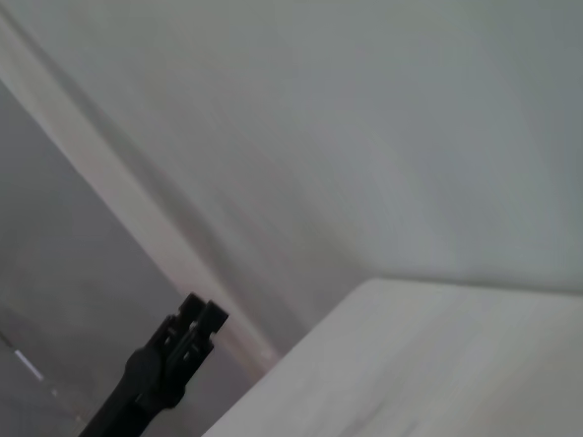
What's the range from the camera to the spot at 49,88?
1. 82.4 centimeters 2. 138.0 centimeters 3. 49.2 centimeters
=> 2
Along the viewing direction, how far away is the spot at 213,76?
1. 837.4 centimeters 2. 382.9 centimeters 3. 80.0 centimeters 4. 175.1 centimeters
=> 3
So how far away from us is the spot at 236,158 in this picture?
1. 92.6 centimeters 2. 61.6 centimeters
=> 1
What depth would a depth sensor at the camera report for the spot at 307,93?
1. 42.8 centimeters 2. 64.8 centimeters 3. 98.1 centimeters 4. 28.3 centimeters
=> 2
